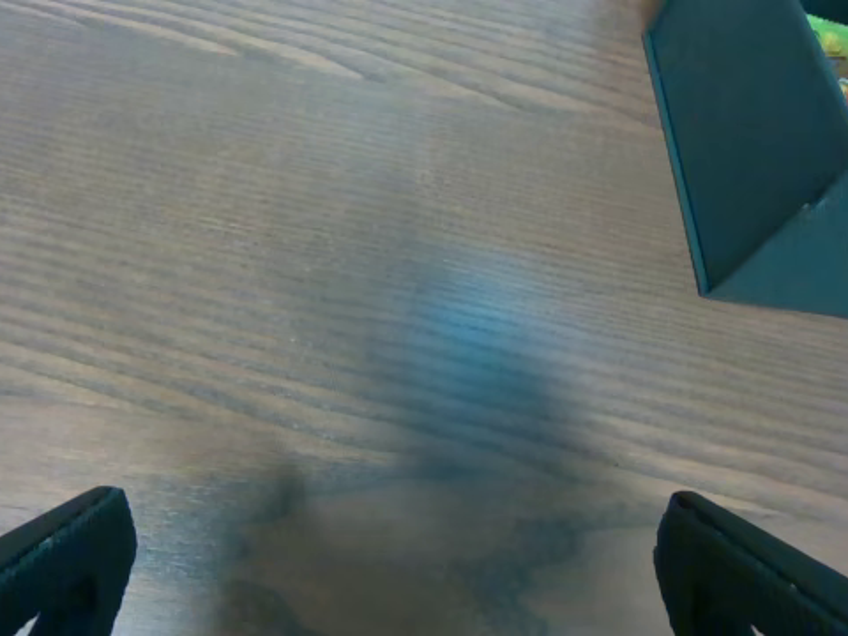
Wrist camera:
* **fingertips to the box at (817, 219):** 191 millimeters
